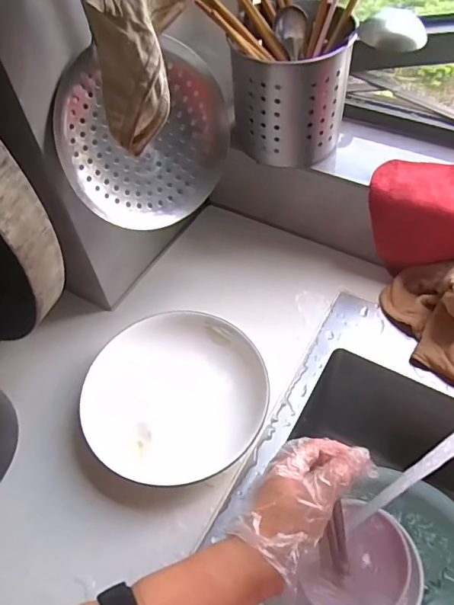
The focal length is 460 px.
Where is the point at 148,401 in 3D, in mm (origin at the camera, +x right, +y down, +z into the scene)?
(-80, 101, 472)

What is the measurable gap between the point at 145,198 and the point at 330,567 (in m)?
0.429

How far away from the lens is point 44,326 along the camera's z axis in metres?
0.533

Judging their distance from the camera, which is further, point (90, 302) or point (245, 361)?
point (90, 302)

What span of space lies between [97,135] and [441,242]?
14.53 inches

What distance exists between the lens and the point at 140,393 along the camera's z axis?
1.553ft

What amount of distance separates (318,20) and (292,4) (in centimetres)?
3.2

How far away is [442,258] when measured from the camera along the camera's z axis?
1.663 feet

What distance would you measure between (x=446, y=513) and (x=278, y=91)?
48.9 centimetres

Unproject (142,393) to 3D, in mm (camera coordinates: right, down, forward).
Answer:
(-87, 94, 474)

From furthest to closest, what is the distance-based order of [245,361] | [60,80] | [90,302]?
[90,302], [245,361], [60,80]

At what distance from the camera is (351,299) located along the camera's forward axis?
546 mm

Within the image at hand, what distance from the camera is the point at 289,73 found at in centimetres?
44.7

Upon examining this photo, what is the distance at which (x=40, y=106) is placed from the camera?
35.6cm

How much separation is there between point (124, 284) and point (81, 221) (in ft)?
0.398

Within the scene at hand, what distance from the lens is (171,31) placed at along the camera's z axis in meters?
0.471

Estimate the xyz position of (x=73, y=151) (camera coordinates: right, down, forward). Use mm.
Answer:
(-129, -127, 387)

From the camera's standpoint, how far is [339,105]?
496 millimetres

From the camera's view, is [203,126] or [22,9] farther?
[203,126]

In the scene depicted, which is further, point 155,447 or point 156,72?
point 155,447

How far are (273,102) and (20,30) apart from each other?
0.240 m

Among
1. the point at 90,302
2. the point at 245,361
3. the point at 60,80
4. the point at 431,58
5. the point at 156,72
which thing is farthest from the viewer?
the point at 431,58

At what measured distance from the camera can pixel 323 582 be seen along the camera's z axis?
48.9cm
